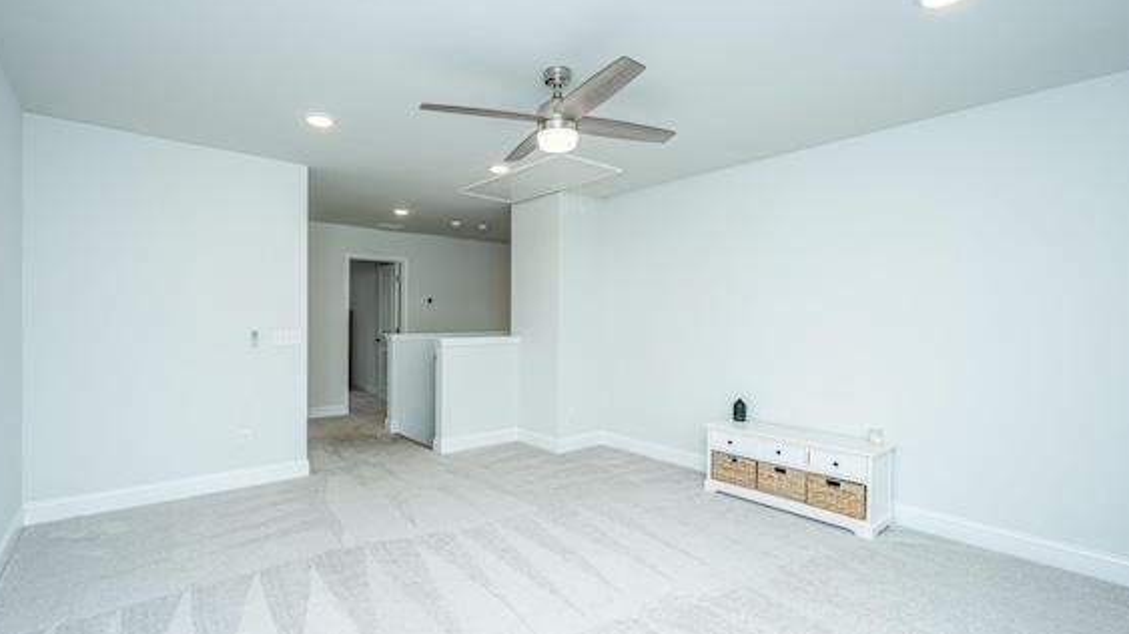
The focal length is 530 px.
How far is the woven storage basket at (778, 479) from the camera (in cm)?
362.3
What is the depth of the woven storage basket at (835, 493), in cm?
335.2
